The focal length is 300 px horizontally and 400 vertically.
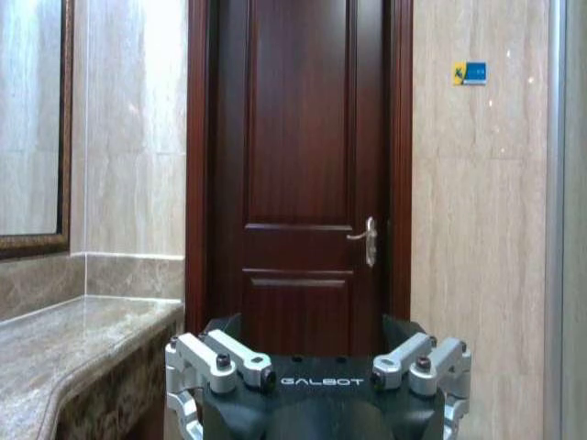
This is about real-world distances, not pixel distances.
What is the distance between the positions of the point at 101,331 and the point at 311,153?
820mm

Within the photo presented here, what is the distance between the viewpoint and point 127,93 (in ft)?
3.576

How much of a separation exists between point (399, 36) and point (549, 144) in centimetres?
63.1

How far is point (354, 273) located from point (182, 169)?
71.7cm

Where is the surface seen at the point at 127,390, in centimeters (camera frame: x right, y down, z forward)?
(-44.0, 31.9, 75.1)

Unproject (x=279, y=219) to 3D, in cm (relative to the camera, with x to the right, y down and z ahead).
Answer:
(-7.8, -1.2, 118.0)

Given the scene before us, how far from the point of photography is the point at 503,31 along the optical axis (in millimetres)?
1100

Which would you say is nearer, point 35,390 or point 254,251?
point 35,390

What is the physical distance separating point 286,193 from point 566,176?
1.009 meters

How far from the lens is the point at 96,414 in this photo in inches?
25.04

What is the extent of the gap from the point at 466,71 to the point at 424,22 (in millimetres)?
209

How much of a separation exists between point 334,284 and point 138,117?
0.877m

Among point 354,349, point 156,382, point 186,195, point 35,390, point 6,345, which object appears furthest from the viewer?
point 354,349

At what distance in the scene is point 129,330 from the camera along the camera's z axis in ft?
2.489

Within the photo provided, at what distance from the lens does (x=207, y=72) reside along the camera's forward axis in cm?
108.7

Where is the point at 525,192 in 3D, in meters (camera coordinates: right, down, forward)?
(0.838, -0.088, 1.094)

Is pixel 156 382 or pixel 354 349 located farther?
pixel 354 349

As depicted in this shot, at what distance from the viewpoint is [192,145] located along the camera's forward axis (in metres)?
1.065

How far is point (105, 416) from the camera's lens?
665 millimetres

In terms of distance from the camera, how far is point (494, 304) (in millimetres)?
1084

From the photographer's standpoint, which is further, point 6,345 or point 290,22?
point 290,22

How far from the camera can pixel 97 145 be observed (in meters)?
1.082

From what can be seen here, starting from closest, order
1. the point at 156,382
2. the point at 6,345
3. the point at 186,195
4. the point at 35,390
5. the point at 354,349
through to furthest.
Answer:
the point at 35,390 → the point at 6,345 → the point at 156,382 → the point at 186,195 → the point at 354,349
